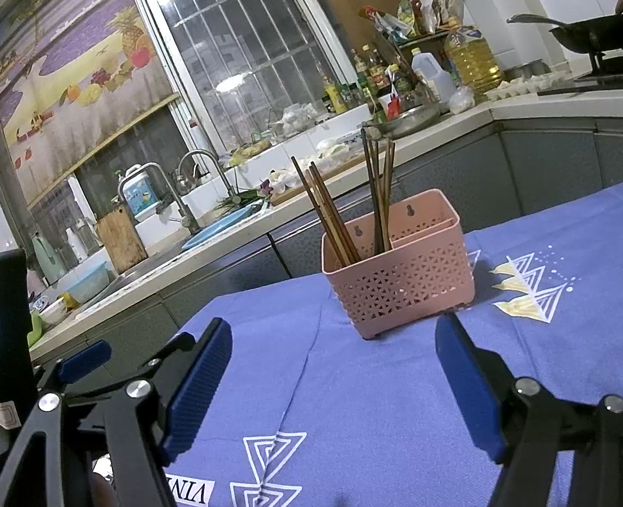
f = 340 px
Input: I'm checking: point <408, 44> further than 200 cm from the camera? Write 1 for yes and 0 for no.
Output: 0
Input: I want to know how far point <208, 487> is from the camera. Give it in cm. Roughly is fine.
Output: 29
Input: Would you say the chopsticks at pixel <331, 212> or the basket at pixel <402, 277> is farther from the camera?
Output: chopsticks
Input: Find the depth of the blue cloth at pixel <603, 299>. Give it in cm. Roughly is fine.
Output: 24
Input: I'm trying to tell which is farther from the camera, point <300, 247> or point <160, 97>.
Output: point <160, 97>
